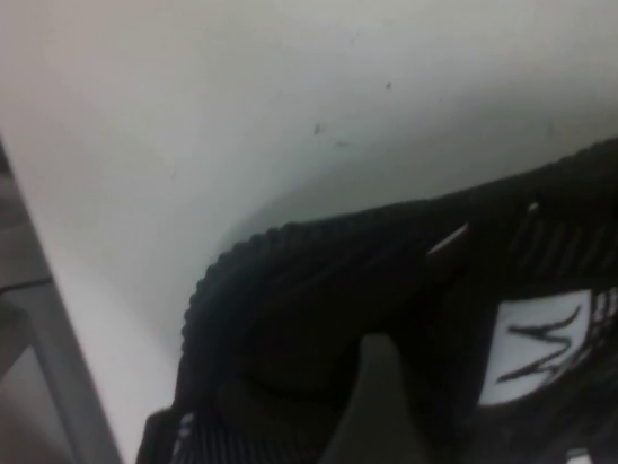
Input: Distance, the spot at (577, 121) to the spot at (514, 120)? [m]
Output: 0.022 metres
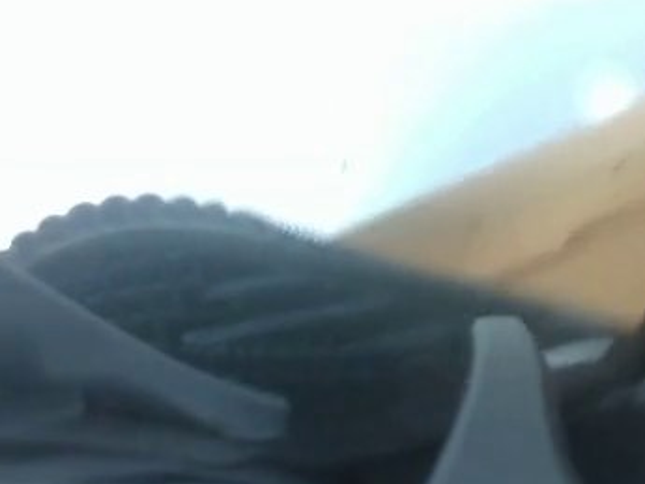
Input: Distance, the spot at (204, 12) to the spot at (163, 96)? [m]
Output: 0.048 metres
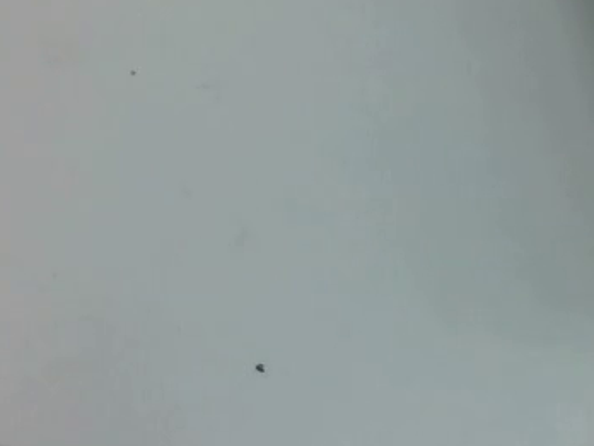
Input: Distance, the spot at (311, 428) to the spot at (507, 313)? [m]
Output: 0.074 metres
